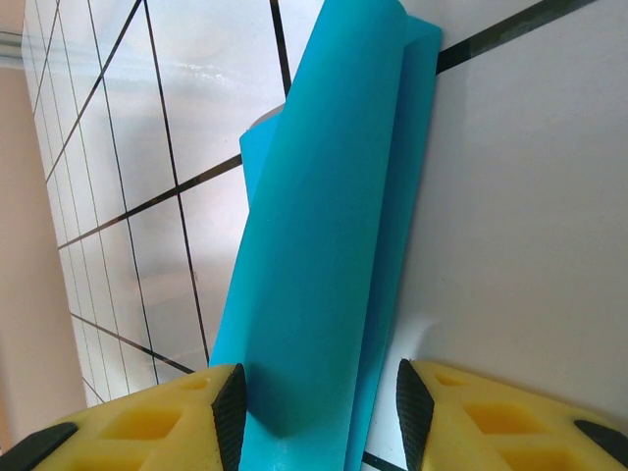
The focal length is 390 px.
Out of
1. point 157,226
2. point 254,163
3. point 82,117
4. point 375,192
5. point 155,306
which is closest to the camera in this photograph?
point 375,192

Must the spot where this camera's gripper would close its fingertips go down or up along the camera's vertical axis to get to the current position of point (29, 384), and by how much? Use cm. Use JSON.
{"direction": "down", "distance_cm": 18.4}

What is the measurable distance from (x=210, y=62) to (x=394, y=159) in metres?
0.102

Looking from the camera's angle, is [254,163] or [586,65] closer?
[586,65]

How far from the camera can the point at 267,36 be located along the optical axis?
121 mm

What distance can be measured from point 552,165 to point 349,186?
0.037 meters

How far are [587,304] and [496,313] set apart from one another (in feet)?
0.054

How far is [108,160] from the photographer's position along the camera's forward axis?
11.33 inches

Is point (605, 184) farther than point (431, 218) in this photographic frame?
No

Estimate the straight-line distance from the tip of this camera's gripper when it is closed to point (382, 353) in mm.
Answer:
18

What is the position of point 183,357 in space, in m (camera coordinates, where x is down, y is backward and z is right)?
(0.069, -0.225, -0.075)

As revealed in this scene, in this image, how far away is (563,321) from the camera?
2.72 inches

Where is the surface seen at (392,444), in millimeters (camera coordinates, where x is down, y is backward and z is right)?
(56, -106, 22)

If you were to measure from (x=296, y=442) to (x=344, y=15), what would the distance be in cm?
9.6

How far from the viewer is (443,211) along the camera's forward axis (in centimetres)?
8.4

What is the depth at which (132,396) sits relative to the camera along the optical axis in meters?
0.073

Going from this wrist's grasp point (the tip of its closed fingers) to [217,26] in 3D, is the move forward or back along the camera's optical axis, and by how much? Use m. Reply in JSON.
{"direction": "forward", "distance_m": 0.050}

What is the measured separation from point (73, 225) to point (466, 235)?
487 mm

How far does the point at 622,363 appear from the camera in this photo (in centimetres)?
6.3

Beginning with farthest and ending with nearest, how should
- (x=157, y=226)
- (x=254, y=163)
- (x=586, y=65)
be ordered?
(x=157, y=226) → (x=254, y=163) → (x=586, y=65)

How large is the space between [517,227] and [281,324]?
53 millimetres

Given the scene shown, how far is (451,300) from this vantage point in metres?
0.086

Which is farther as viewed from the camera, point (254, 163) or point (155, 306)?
point (155, 306)

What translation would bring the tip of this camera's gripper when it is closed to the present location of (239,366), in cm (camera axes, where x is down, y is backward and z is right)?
(-0.5, 0.2, -1.9)

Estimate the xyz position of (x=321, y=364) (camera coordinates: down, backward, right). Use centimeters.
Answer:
(2.9, -8.9, 0.2)

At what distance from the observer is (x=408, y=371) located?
8.7cm

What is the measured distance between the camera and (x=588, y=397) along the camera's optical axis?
0.068 metres
